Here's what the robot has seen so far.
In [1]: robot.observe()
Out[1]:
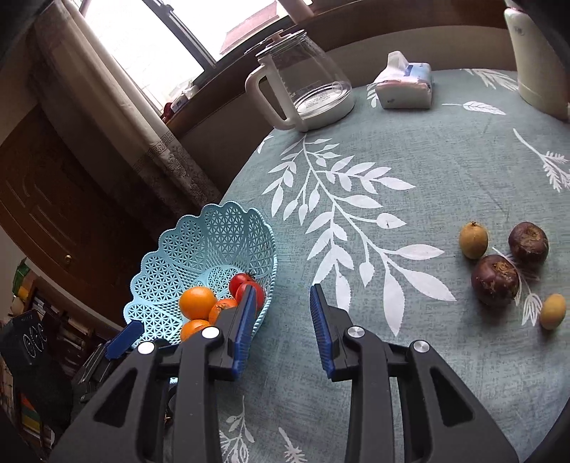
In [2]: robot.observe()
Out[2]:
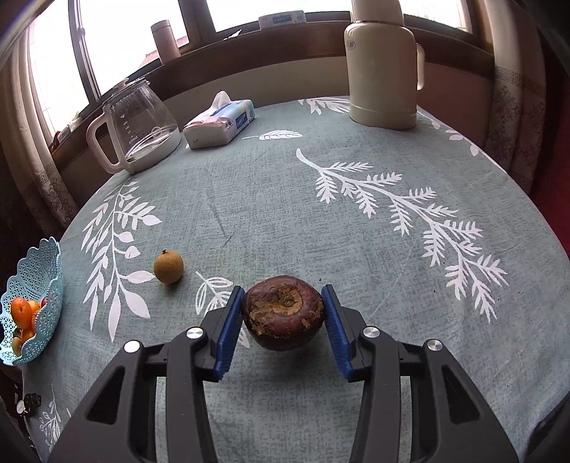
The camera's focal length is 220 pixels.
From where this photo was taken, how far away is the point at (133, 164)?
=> about 37.2 cm
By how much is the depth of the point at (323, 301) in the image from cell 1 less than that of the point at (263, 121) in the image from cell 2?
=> 28.9 cm
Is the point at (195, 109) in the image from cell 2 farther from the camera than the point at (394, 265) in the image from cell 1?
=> yes
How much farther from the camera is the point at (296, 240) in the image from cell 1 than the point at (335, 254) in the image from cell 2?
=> 8.5 cm
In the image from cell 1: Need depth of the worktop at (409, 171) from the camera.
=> about 20.8 cm
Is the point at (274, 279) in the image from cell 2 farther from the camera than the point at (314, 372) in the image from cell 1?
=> no
